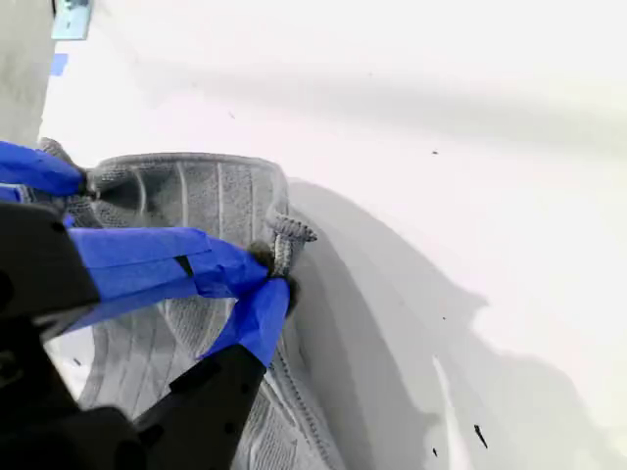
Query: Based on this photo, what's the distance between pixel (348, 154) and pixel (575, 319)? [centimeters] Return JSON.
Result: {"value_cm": 12.1}
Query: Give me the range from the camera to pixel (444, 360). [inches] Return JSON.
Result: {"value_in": 7.5}
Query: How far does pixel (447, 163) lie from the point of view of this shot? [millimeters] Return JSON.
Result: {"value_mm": 198}
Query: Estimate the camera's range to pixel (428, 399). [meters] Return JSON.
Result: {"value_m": 0.191}
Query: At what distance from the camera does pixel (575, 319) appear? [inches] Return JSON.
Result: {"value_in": 6.8}
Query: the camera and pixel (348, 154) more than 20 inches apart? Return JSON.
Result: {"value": false}
